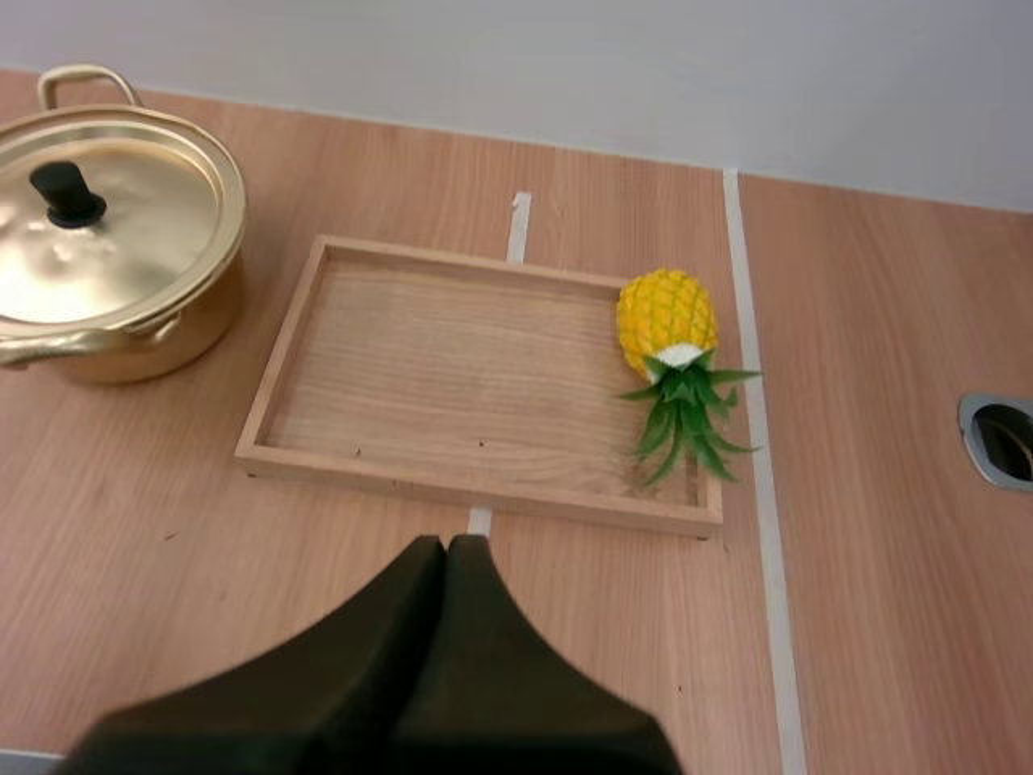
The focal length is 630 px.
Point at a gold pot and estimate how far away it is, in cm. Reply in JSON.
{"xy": [115, 225], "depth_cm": 32.8}
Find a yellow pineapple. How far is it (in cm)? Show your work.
Location: (669, 328)
Endpoints: (680, 270), (695, 453)
Size in the image = sqrt((695 - 680)**2 + (453 - 270)**2) = 184 px
True size ~ 10.8 cm
Depth = focal length * true size / size in the image = 630 * 10.8 / 184 = 37.0 cm
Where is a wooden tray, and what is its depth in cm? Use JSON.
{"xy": [434, 380], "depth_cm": 37.8}
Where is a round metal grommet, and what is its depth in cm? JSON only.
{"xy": [999, 435], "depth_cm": 40.4}
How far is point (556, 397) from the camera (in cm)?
37.9
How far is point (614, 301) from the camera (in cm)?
41.7
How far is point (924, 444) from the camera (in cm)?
39.7
